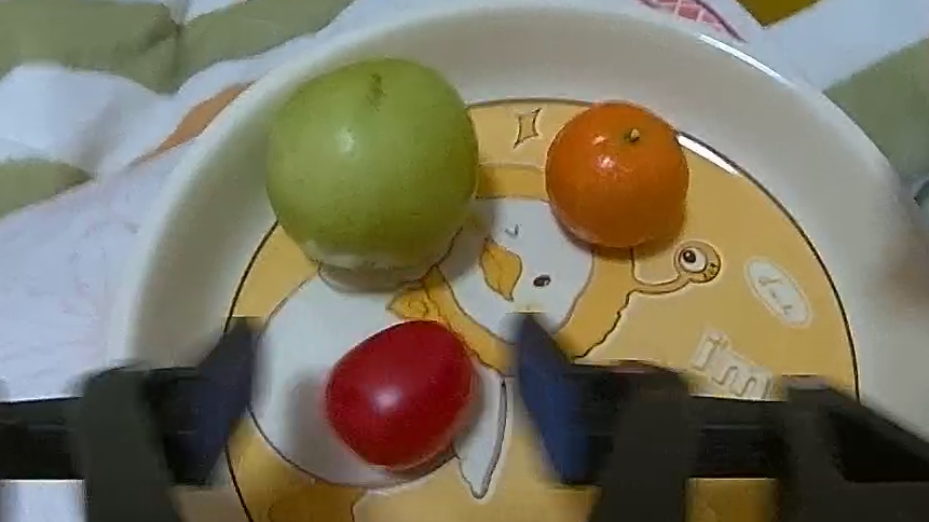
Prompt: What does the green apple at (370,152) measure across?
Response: 1.9 inches.

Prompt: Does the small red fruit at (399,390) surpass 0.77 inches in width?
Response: Yes.

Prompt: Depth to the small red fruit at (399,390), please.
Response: 6.5 inches.

